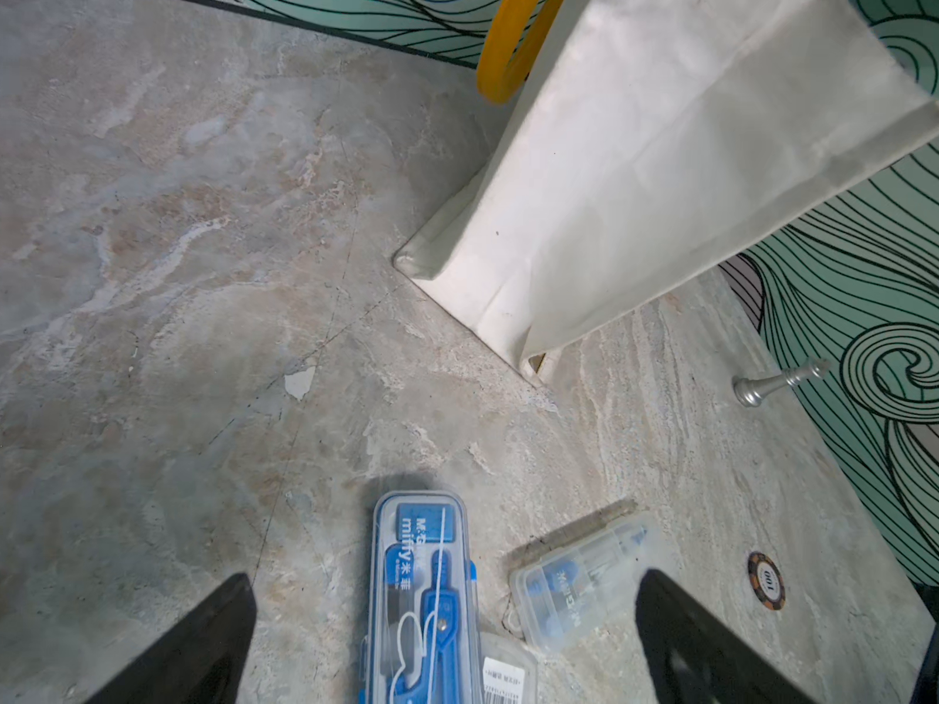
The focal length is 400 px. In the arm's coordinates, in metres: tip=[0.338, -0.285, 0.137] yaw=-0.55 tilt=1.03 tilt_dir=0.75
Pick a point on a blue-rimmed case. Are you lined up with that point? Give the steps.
Blue-rimmed case: at (424, 573)
Going straight down, the gripper lands at: (342, 586)
Offset right in the image ≈ 0.035 m
Offset up in the image ≈ 0.005 m
Image right, in the arm's axes = (cos(yaw), sin(yaw)) = (cos(-0.55), sin(-0.55)) = (0.853, -0.523)
Image up, in the arm's axes = (-sin(yaw), cos(yaw)) = (0.523, 0.853)
Move = offset right · image right + offset up · image up = 0.035 · (0.853, -0.523) + 0.005 · (0.523, 0.853) = (0.032, -0.014) m
New position = tip + move = (0.338, -0.285) + (0.032, -0.014) = (0.370, -0.299) m
Distance to move = √(0.032² + (-0.014)²) = 0.035 m
Lined up (within 0.02 m)? 0.035 ≥ 0.02, so no
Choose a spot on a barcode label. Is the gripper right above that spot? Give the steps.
Barcode label: at (502, 678)
Going straight down, the gripper lands at: (342, 586)
Offset right in the image ≈ 0.082 m
Offset up in the image ≈ -0.039 m
Image right, in the arm's axes = (cos(yaw), sin(yaw)) = (cos(-0.55), sin(-0.55)) = (0.853, -0.523)
Image up, in the arm's axes = (-sin(yaw), cos(yaw)) = (0.523, 0.853)
Move = offset right · image right + offset up · image up = 0.082 · (0.853, -0.523) + (-0.039) · (0.523, 0.853) = (0.050, -0.076) m
New position = tip + move = (0.338, -0.285) + (0.050, -0.076) = (0.388, -0.361) m
Distance to move = √(0.050² + (-0.076)²) = 0.091 m
Lined up (within 0.02 m)? 0.091 ≥ 0.02, so no
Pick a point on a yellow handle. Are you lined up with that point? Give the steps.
Yellow handle: at (502, 74)
Going straight down, the gripper lands at: (342, 586)
Offset right in the image ≈ 0.048 m
Offset up in the image ≈ 0.269 m
Image right, in the arm's axes = (cos(yaw), sin(yaw)) = (cos(-0.55), sin(-0.55)) = (0.853, -0.523)
Image up, in the arm's axes = (-sin(yaw), cos(yaw)) = (0.523, 0.853)
Move = offset right · image right + offset up · image up = 0.048 · (0.853, -0.523) + 0.269 · (0.523, 0.853) = (0.182, 0.204) m
New position = tip + move = (0.338, -0.285) + (0.182, 0.204) = (0.520, -0.081) m
Distance to move = √(0.182² + 0.204²) = 0.273 m
Lined up (within 0.02 m)? 0.273 ≥ 0.02, so no
